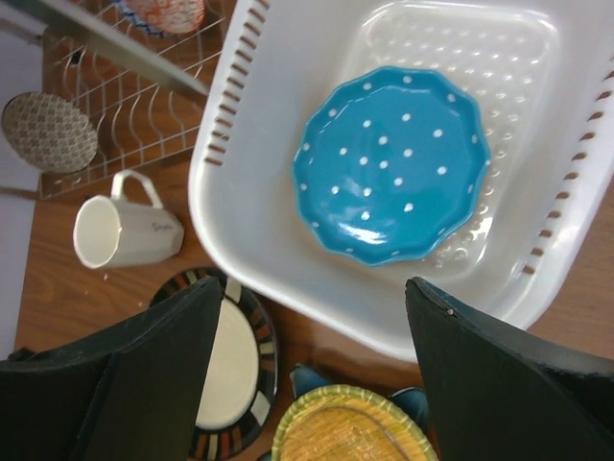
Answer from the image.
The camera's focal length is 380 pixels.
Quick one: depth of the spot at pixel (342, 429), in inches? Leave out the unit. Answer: 14.7
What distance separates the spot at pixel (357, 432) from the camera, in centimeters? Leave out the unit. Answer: 36.9
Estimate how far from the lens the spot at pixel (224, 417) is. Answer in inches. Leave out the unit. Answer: 17.4
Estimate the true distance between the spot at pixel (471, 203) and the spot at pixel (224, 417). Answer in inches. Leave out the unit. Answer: 14.2
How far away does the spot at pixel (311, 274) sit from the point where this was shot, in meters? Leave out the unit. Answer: 0.353
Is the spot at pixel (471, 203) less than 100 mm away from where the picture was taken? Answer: No
